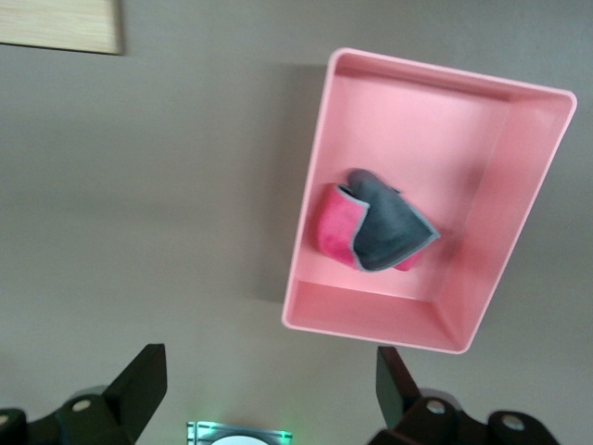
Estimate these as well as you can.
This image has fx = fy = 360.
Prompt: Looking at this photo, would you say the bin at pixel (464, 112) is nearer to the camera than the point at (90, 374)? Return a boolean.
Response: True

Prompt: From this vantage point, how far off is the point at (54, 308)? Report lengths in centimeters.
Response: Around 57.0 centimeters

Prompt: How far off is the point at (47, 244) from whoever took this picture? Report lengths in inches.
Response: Around 20.7 inches

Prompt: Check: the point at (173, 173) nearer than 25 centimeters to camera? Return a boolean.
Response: False

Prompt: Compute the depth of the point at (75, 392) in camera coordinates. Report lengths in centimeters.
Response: Around 63.8 centimeters

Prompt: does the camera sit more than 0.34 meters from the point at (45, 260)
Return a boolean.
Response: True

